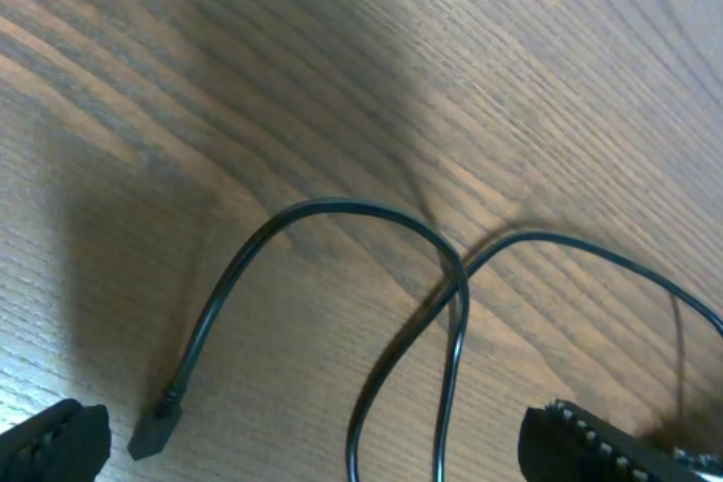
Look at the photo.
Euclidean distance, fingertips → the small black plug? Give it in mm. Roughly is fine. Don't use digits.
ninety-six millimetres

